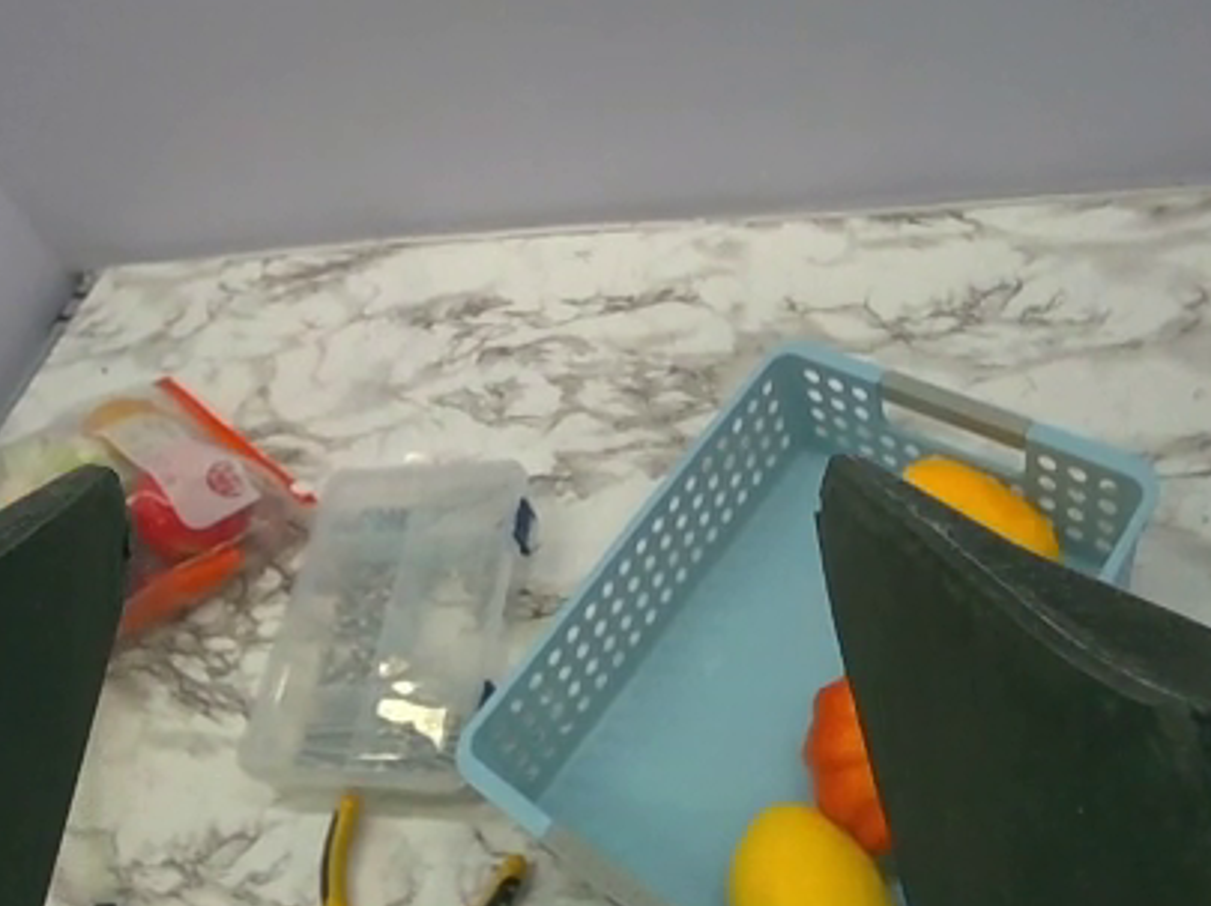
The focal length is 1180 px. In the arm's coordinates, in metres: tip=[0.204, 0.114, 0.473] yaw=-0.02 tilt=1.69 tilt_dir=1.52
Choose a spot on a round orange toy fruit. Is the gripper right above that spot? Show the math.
Round orange toy fruit: at (838, 749)
Spot straight below the gripper: below the image
Gap right in the image ≈ 0.028 m
Gap up in the image ≈ 0.156 m
Image right, in the arm's axes = (cos(yaw), sin(yaw)) = (cos(-0.02), sin(-0.02)) = (1.000, -0.020)
Image up, in the arm's axes = (-sin(yaw), cos(yaw)) = (0.020, 1.000)
Move = gap right · image right + gap up · image up = 0.028 · (1.000, -0.020) + 0.156 · (0.020, 1.000) = (0.031, 0.155) m
Target = tip + move = (0.204, 0.114) + (0.031, 0.155) = (0.235, 0.269) m
Length of the move = √(0.031² + 0.155²) = 0.158 m
Lined up (within 0.02 m)? 0.158 ≥ 0.02, so no
